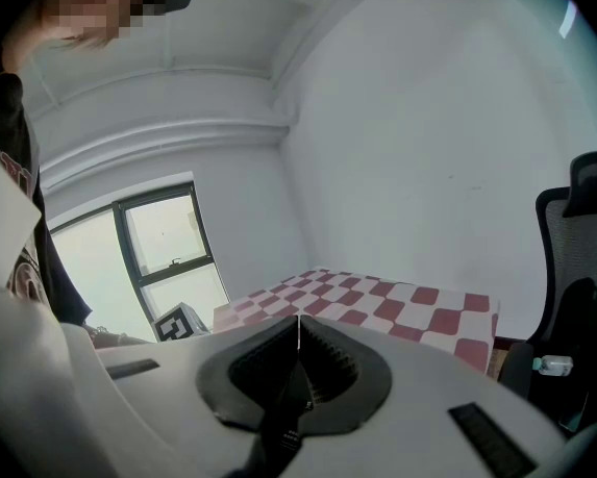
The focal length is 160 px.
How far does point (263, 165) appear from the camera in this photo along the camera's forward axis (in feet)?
5.587

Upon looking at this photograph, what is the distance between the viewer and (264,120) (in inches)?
49.97

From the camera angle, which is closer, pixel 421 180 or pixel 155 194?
pixel 421 180

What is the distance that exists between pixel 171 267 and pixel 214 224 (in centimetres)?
71.8

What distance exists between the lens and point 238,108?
1437mm

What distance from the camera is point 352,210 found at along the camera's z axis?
1230mm

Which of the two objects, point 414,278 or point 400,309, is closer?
point 400,309

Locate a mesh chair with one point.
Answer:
[589, 273]

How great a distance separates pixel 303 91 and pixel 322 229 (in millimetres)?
1419

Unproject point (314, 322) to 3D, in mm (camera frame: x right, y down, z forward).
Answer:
(10, 53, 93)

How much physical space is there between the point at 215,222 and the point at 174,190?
2.141 feet

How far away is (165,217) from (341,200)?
1843mm

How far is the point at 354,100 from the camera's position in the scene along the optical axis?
864 mm

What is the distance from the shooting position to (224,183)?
1492 millimetres

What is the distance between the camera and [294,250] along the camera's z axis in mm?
1900

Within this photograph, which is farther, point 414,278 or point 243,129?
point 243,129

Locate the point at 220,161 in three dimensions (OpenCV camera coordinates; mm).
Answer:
(-822, -810, 1455)

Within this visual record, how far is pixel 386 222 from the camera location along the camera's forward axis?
101.9 cm
